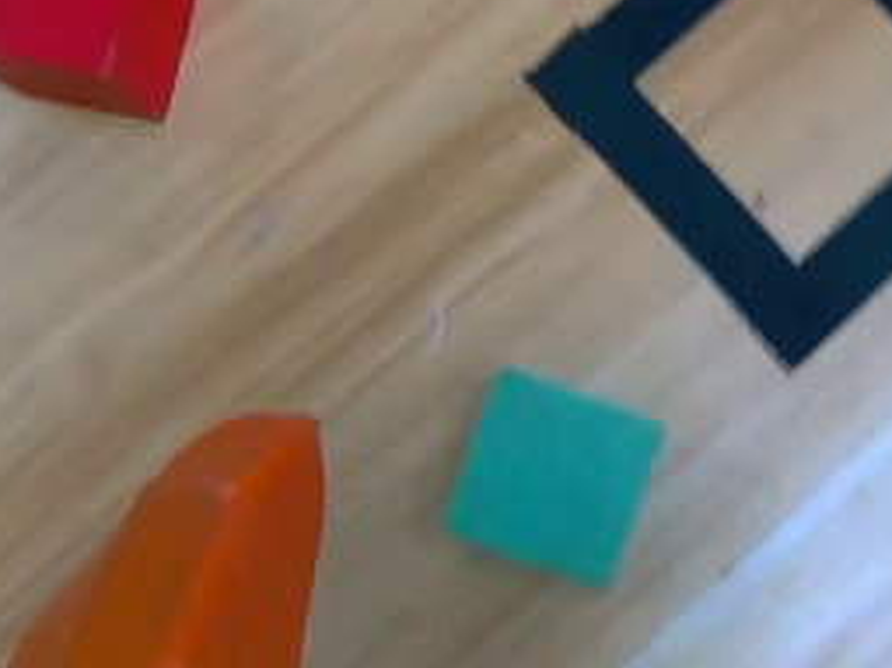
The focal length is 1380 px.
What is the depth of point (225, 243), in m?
0.352
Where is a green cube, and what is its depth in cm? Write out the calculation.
Location: (561, 459)
Endpoints: (526, 560), (586, 392)
Size in the image = sqrt((586 - 526)**2 + (560 - 392)**2) = 178 px
True size ~ 4.0 cm
Distance = focal length * true size / size in the image = 1380 * 4.0 / 178 = 31.0 cm
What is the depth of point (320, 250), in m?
0.352
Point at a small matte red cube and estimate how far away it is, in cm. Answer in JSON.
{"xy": [71, 5], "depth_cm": 31.6}
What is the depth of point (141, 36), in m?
0.328
